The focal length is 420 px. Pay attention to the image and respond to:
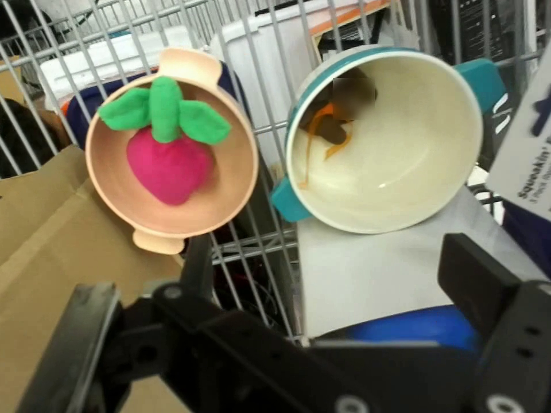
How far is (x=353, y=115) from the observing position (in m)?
0.303

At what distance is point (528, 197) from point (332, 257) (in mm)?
127

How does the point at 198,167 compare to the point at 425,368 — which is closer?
the point at 425,368

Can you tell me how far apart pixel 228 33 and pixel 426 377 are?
0.684m

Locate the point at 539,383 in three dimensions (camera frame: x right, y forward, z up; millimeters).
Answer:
(45, 75, -30)

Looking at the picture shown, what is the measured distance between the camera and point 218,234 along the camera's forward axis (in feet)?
1.281

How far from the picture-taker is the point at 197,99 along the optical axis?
28.0 cm

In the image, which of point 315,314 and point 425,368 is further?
point 315,314

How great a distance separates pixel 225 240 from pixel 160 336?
11.49 inches

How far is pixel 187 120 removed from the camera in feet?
0.867

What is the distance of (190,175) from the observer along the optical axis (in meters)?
0.303

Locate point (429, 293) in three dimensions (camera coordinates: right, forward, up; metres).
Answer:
(0.090, 0.251, -0.051)

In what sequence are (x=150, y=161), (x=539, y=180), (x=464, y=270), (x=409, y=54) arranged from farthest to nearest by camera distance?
(x=150, y=161) > (x=409, y=54) > (x=539, y=180) > (x=464, y=270)

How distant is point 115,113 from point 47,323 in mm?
133

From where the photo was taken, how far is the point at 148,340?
10.4cm

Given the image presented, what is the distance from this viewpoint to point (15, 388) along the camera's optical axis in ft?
0.682

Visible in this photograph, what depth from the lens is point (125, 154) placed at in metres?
0.306

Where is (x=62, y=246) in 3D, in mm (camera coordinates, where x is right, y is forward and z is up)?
(-137, 264, -26)

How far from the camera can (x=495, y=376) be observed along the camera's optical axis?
0.076m

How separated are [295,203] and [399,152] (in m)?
0.095

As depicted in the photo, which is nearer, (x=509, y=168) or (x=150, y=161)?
(x=509, y=168)

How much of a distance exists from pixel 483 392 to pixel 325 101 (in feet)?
0.801

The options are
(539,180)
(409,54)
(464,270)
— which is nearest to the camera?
(464,270)
